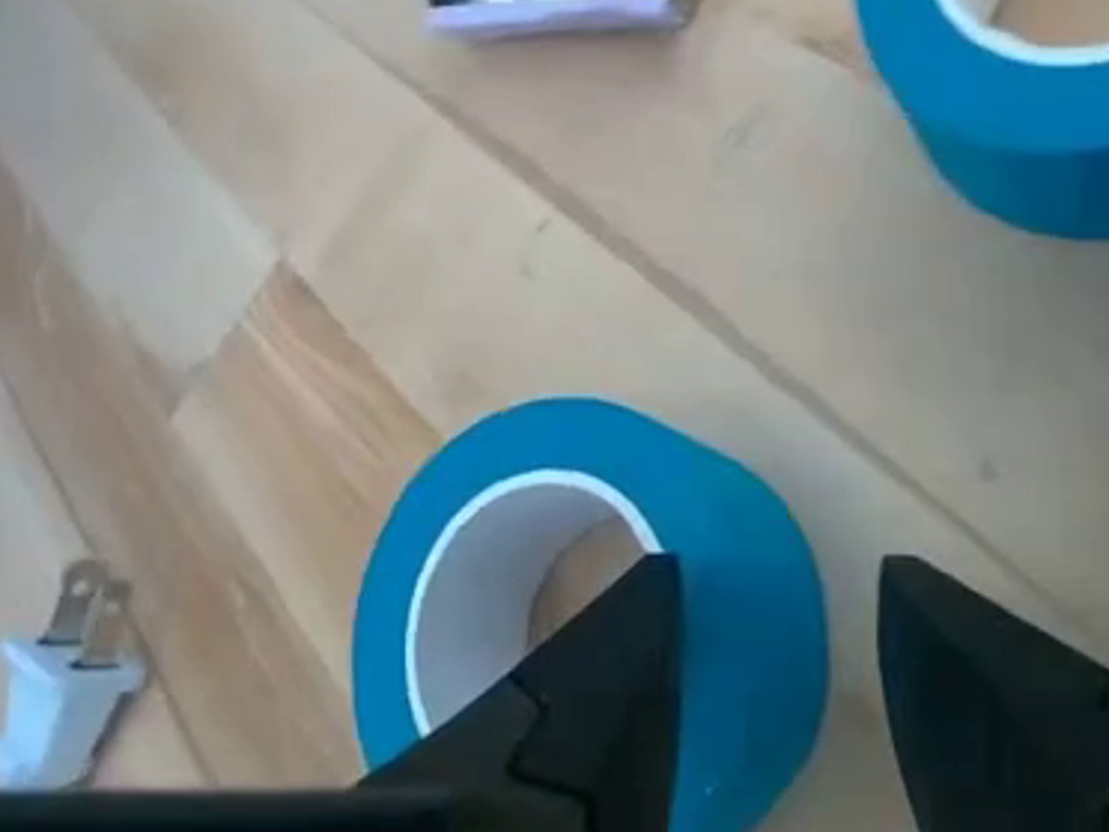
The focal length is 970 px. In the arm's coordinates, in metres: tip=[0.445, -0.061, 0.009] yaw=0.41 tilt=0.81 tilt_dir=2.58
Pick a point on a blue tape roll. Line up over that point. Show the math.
Blue tape roll: pixel (567, 463)
Where the gripper would land: (789, 596)
Error right in the image ≈ -0.026 m
Error up in the image ≈ 0.017 m
Image right, in the arm's axes = (cos(yaw), sin(yaw)) = (cos(0.41), sin(0.41)) = (0.917, 0.399)
Image up, in the arm's axes = (-sin(yaw), cos(yaw)) = (-0.399, 0.917)
Move = error right * image right + error up * image up = -0.026 * (0.917, 0.399) + 0.017 * (-0.399, 0.917) = (-0.031, 0.005) m
Goal = tip + move = (0.445, -0.061) + (-0.031, 0.005) = (0.414, -0.056) m
Length of the move = sqrt((-0.031)^2 + 0.005^2) = 0.031 m
Already lined up (within 0.02 m)? 0.031 >= 0.02, so no
